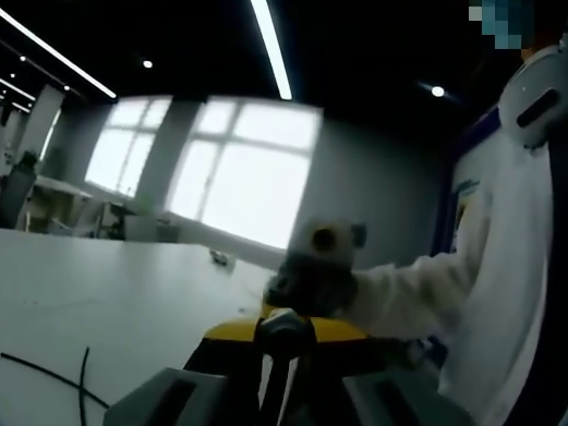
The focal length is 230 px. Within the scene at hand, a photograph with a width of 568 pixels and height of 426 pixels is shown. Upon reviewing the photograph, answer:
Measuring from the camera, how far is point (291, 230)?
2519 mm

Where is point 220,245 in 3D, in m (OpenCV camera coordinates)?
(-0.735, 0.380, 2.600)

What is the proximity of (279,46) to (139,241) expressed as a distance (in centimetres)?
188.4

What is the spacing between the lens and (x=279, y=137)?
8.697 ft

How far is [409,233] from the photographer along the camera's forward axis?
2.27 m

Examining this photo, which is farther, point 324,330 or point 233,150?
point 233,150

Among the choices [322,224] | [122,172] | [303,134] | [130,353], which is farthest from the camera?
[122,172]

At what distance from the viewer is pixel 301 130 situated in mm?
2621

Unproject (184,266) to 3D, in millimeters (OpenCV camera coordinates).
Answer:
(-576, 310, 1231)

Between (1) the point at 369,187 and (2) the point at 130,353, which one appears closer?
(2) the point at 130,353

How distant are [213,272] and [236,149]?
5.921 ft

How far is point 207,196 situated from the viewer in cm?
270.5

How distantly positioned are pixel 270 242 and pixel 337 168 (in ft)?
3.62

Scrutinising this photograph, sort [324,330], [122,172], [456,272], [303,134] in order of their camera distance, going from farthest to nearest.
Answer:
[122,172], [303,134], [456,272], [324,330]

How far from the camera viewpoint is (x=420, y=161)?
232.9 centimetres

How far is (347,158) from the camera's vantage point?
2.47 m

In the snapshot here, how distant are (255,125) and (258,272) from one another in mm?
1826

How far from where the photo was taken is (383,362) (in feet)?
0.20

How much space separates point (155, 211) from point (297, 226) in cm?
186.4

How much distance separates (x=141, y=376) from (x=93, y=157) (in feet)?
14.67

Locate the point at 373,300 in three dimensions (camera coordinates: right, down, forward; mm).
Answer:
(132, 129, 306)

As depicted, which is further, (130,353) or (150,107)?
(150,107)

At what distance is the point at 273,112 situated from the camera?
8.863 feet
